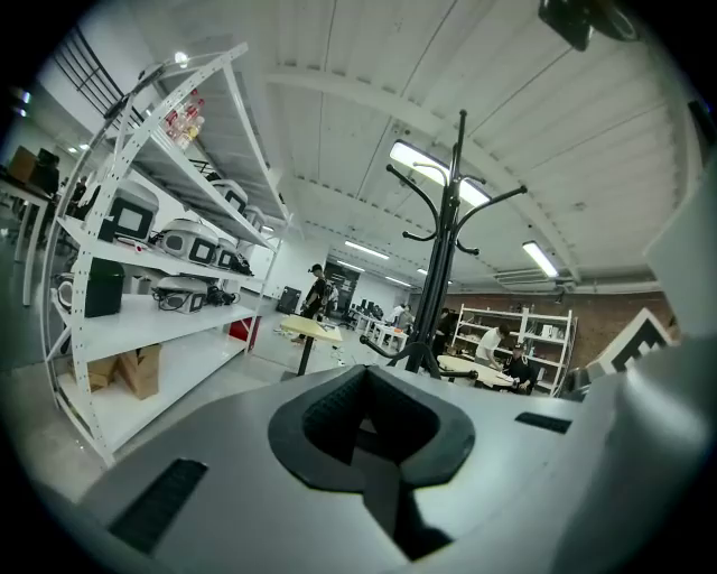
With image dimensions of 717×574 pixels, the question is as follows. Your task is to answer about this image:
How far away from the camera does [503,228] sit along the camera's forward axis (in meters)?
2.08

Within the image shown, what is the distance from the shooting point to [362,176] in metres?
2.22

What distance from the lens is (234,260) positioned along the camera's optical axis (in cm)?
148.5

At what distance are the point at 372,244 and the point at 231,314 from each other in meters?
3.95

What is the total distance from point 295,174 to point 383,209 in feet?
5.54

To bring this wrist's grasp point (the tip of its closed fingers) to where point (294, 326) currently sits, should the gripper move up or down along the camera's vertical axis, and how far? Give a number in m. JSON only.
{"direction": "down", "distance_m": 0.336}

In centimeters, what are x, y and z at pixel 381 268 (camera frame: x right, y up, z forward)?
(60.4, 47.7, 477.6)

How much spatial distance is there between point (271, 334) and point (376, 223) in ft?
10.24

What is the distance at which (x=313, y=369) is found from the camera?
219.2 centimetres

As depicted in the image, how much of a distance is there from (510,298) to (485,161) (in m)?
3.68

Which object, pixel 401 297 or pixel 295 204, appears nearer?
pixel 295 204

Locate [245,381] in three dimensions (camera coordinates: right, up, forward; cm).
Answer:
(-113.2, -95.8, 135.2)

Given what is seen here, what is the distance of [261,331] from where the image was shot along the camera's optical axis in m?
2.92

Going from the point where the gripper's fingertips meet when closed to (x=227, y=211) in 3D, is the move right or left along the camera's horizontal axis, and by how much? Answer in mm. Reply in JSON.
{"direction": "left", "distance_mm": 828}

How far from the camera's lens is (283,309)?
195.10 inches

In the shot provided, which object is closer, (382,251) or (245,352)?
(245,352)

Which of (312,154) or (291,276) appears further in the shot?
(291,276)

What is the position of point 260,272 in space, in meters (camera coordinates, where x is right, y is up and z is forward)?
(-2.981, 0.364, 4.616)

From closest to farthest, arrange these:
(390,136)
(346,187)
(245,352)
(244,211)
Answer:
(244,211) → (390,136) → (245,352) → (346,187)

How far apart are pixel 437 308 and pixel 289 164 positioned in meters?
2.94

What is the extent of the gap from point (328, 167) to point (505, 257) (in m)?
3.67

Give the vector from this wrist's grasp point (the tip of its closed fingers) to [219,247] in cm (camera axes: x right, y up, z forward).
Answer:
(-114.0, 35.8, 99.7)

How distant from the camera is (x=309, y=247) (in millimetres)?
4856

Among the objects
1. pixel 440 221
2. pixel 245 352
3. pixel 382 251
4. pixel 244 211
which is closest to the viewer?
pixel 440 221

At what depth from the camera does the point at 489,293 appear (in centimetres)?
402.9

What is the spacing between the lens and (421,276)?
4.76m

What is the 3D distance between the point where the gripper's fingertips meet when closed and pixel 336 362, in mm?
2955
